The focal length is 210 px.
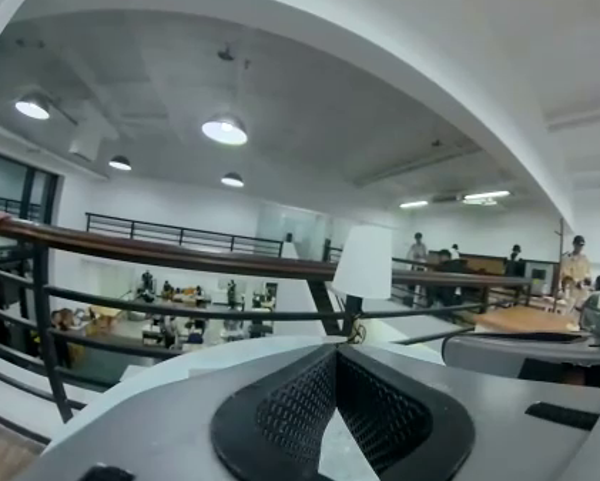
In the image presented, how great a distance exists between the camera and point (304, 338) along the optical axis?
66.4cm

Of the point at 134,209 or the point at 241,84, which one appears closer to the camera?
the point at 241,84

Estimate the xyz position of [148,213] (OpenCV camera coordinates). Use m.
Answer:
(-3.765, -0.662, 4.925)

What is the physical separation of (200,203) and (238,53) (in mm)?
3827

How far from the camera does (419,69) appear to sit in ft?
3.035

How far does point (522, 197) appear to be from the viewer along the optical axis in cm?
366.7

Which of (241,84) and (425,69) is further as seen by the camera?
(241,84)

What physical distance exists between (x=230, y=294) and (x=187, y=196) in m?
2.868

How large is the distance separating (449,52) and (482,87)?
436 mm

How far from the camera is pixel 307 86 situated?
2685 millimetres

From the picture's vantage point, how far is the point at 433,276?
1074mm

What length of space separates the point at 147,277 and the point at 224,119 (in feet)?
17.145

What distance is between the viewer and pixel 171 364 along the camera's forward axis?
16.45 inches

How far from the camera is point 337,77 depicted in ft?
7.964

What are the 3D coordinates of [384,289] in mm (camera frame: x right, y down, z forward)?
(200, 118, 486)

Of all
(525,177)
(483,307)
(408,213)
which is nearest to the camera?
(483,307)

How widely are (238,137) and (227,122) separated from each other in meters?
0.240

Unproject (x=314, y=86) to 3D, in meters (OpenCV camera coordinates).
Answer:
(0.146, -2.168, 2.672)

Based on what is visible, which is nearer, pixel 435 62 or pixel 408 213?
pixel 435 62

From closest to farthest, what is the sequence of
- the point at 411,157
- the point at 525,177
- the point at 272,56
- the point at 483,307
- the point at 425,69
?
the point at 425,69, the point at 483,307, the point at 525,177, the point at 272,56, the point at 411,157

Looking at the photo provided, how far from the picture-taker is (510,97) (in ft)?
4.504

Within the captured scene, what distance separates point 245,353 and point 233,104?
391.9 centimetres

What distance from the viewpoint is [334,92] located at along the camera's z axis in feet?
8.913
